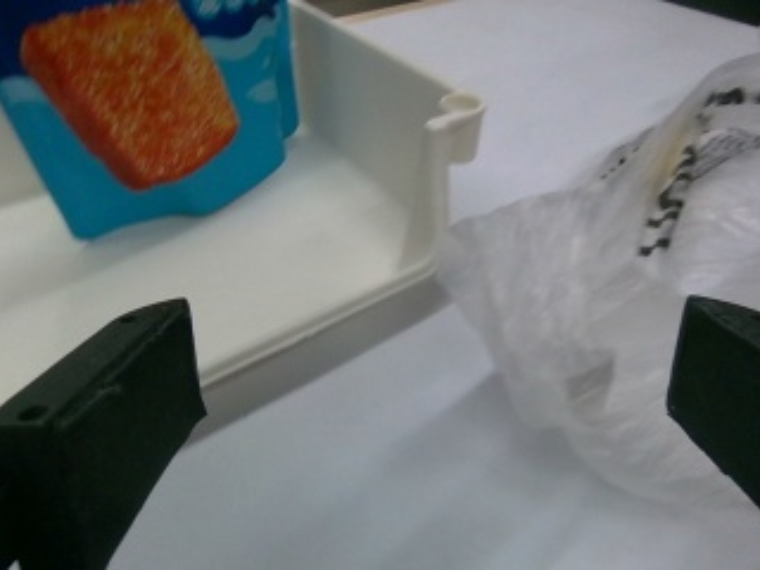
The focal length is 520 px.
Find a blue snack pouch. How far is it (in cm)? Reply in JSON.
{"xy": [143, 89], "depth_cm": 23.5}
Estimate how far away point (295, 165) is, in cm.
32.4
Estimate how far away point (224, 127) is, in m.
0.270
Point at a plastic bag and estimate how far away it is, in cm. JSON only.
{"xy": [727, 210], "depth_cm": 22.6}
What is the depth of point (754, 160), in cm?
24.4
